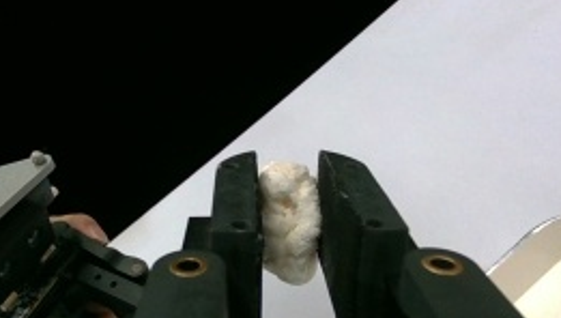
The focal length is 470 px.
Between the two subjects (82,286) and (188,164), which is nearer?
(82,286)

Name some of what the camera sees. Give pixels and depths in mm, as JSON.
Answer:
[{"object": "lumpy white dough ball", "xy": [289, 220], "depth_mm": 98}]

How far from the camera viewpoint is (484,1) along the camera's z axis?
433 mm

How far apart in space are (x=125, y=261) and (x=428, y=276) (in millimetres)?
200

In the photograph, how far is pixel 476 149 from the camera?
30.0 cm

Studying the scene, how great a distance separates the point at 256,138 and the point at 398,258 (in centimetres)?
41.1

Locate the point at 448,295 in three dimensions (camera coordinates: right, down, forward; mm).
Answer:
(23, 19, 67)

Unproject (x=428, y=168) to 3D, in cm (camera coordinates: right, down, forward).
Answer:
(9.6, 0.6, 31.0)

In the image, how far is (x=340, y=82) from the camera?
474mm

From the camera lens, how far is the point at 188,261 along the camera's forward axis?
0.073 metres

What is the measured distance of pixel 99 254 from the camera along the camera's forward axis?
0.237 meters

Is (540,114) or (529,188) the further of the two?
(540,114)

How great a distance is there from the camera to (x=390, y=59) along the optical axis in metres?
0.454

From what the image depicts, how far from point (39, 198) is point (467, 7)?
40.0 cm

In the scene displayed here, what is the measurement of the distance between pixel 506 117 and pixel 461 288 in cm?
26.9

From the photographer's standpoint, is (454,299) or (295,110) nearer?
(454,299)

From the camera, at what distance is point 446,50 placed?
40.6cm

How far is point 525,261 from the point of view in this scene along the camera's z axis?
0.212 m
